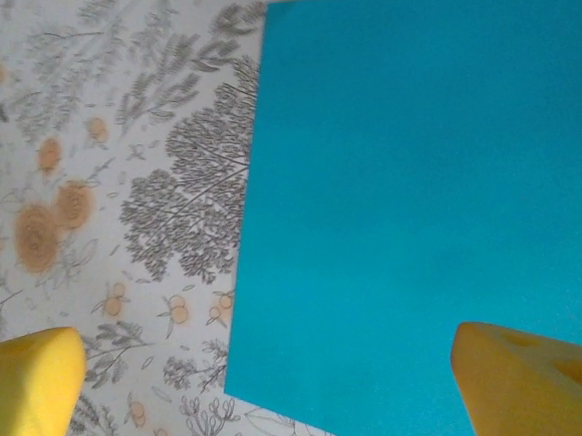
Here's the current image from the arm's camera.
left or right for the sheet at (411, 195)
Use a full sentence.

Measured against the claw, the sheet at (411, 195) lies right.

how far do I still have to push forward to be even with the sheet at (411, 195)
(Unit: millimeters) Use a full sentence.

Along the tool axis, the sheet at (411, 195) sits beyond the tool tip by 76 millimetres.

